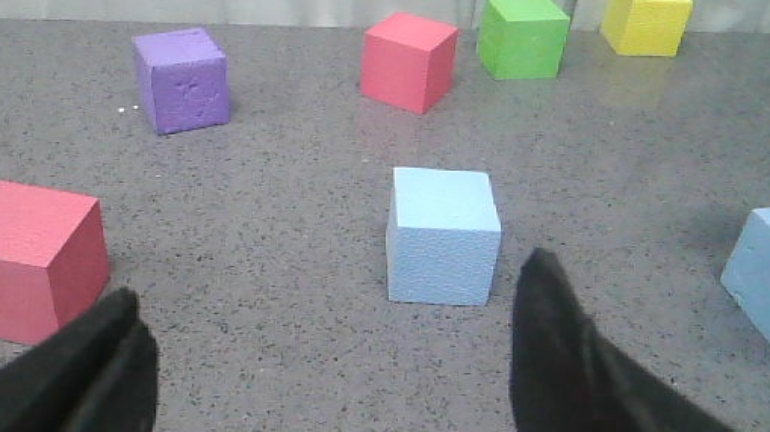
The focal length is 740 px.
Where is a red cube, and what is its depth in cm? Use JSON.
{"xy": [21, 259], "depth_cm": 36.8}
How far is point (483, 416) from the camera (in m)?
0.383
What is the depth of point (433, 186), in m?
0.447
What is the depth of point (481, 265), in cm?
43.0
